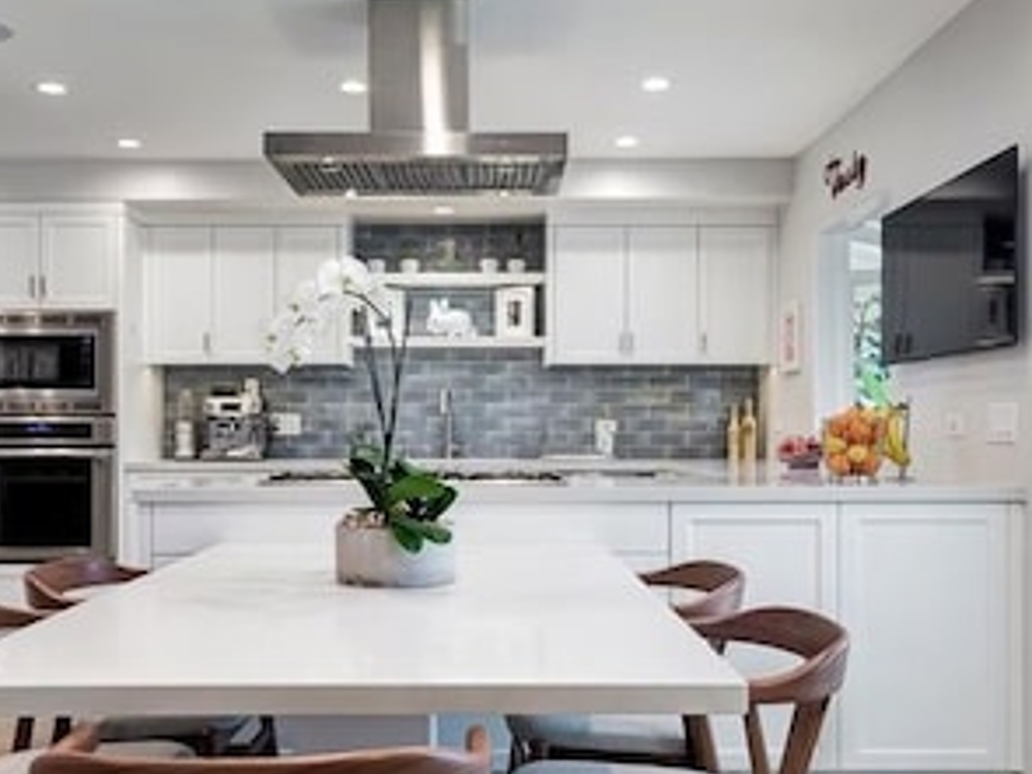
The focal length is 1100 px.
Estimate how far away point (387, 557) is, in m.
2.135
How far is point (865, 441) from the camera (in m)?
3.422
